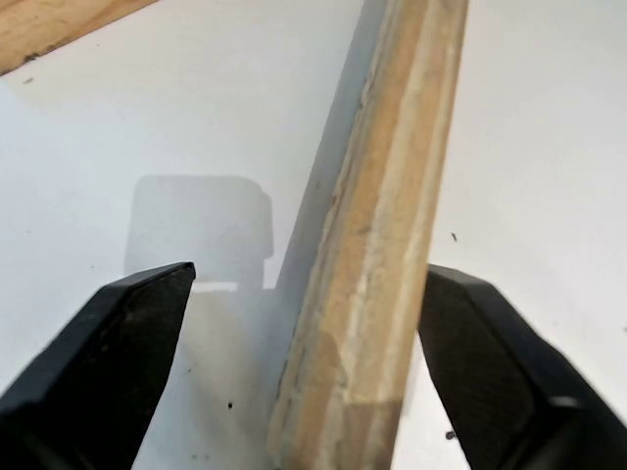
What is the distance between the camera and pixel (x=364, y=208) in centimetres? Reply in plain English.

The range from the camera to pixel (x=364, y=208) is 8.1 centimetres.

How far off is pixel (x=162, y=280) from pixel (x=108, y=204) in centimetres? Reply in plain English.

A string stretched from pixel (x=108, y=204) to pixel (x=162, y=280) would measure 6.4 centimetres.

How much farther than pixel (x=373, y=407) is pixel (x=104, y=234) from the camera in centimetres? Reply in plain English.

The distance from the camera to pixel (x=104, y=234) exceeds that to pixel (x=373, y=407) by 5.1 centimetres.

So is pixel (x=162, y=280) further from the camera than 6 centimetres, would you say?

Yes

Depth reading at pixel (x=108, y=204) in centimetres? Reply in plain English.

The z-distance from the camera to pixel (x=108, y=204) is 12.2 centimetres.

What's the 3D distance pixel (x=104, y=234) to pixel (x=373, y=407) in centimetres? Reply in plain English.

Pixel (x=104, y=234) and pixel (x=373, y=407) are 11.6 centimetres apart.

